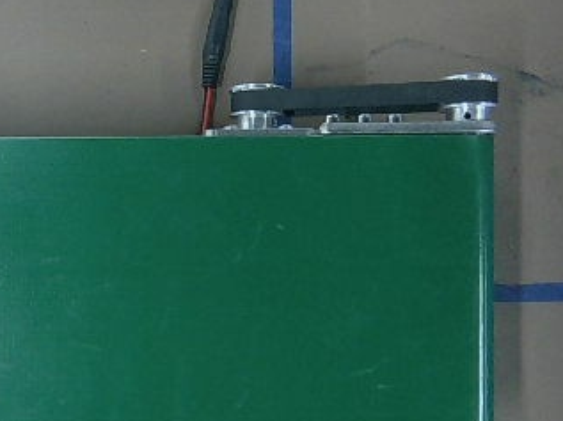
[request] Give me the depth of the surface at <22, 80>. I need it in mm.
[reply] It's 423 mm away.
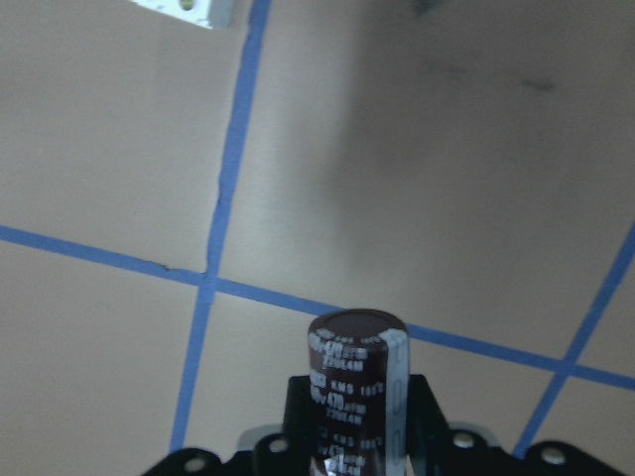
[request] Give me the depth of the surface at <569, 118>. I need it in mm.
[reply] It's 248 mm away.
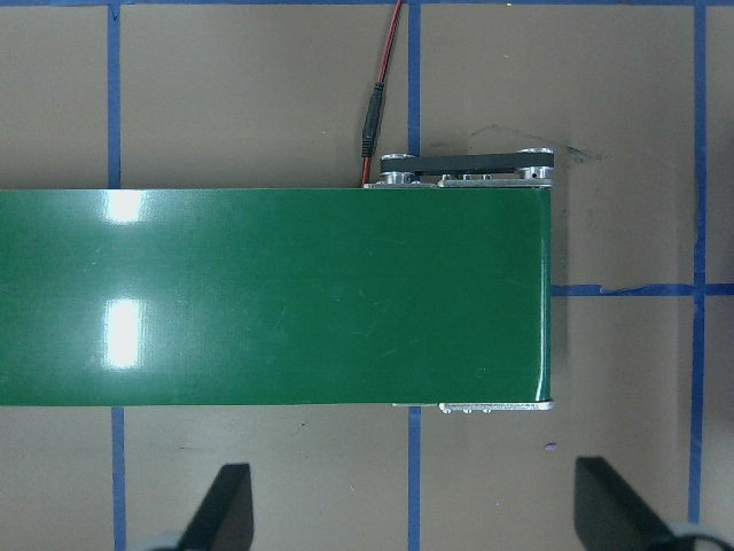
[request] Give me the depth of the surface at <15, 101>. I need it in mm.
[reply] It's 419 mm away.
